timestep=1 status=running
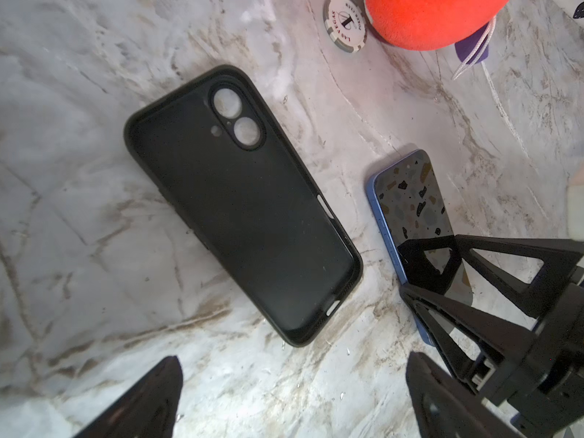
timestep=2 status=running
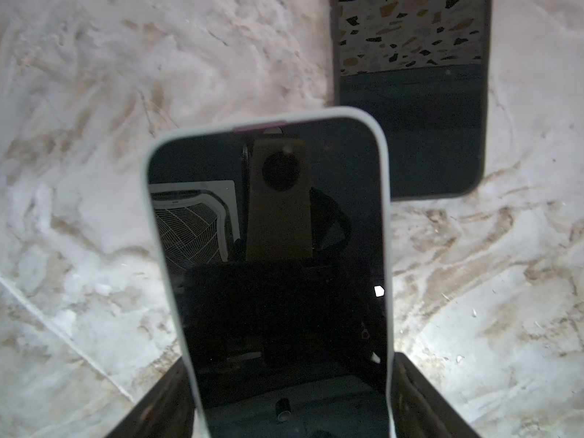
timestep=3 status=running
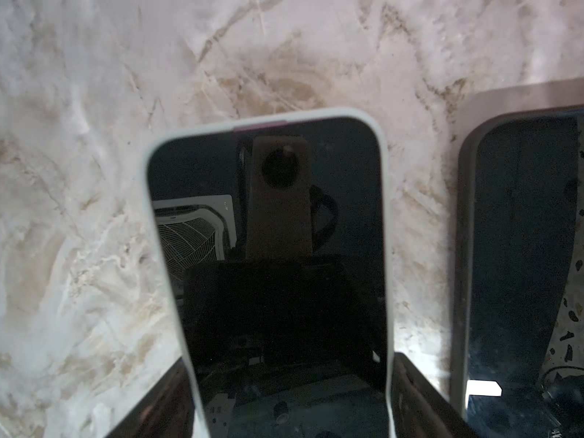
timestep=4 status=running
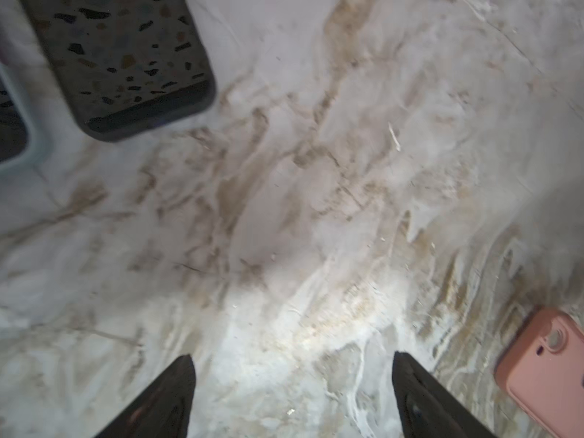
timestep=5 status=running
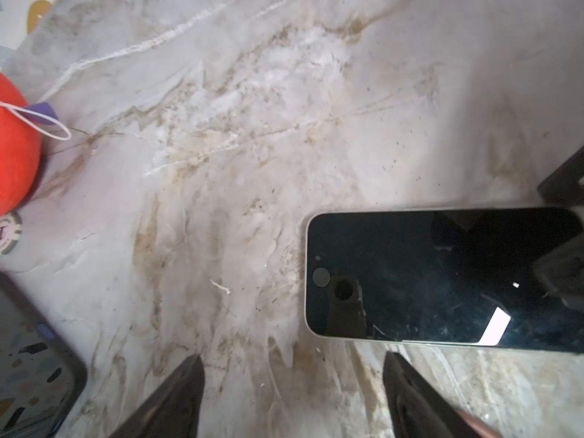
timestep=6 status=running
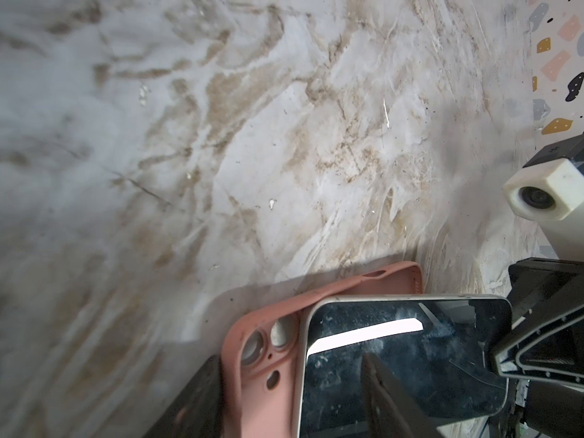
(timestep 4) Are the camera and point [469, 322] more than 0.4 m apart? nope
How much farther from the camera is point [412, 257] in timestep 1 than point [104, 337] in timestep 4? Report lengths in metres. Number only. 0.057
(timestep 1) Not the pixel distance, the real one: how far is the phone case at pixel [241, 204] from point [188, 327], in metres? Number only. 0.068
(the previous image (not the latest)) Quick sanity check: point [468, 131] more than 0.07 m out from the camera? yep
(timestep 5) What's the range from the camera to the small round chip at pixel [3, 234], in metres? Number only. 0.233
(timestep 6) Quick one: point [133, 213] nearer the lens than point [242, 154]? yep
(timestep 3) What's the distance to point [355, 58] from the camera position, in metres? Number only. 0.105
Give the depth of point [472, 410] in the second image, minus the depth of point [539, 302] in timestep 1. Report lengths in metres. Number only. -0.044
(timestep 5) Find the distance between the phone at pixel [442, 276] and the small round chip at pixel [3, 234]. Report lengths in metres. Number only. 0.368
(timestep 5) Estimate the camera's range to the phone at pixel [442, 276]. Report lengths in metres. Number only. 0.139
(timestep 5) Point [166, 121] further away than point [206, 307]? yep
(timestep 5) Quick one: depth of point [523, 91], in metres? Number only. 0.159
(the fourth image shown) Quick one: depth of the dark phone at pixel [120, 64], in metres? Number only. 0.130
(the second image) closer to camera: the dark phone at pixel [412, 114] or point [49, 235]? dark phone at pixel [412, 114]
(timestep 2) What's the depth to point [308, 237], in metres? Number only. 0.080
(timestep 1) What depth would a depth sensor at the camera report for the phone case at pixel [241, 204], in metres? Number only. 0.146
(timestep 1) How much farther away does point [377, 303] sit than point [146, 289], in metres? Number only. 0.064
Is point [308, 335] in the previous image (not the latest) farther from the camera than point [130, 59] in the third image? yep
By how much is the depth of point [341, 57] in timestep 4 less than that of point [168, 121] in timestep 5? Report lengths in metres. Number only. 0.063
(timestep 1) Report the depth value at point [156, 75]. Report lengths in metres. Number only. 0.135
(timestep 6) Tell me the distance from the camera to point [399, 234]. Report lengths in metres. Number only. 0.176
